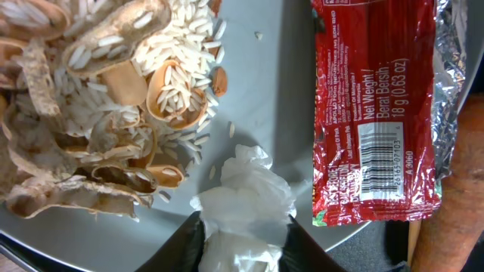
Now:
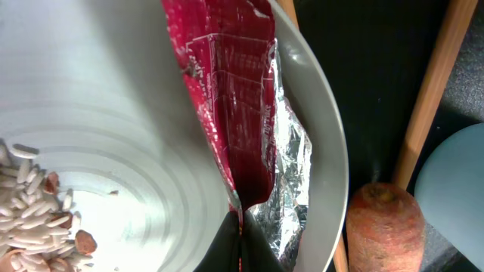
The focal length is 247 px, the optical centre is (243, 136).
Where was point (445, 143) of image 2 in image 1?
out of view
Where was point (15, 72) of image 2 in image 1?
out of view
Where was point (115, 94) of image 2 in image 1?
out of view
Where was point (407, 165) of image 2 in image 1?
out of view
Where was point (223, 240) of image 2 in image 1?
on the gripper
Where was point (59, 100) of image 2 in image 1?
out of view
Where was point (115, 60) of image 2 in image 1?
out of view
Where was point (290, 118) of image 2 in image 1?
out of view
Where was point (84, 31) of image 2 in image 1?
out of view
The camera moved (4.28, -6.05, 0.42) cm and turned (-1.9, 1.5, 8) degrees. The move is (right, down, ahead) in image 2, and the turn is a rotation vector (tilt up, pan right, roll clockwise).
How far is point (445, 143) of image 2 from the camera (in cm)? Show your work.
Same point in image 1: out of view, so can't triangulate
Depth by eye: about 11.5 cm
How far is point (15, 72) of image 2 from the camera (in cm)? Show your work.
Same point in image 1: out of view, so can't triangulate
Depth by eye: about 6.6 cm
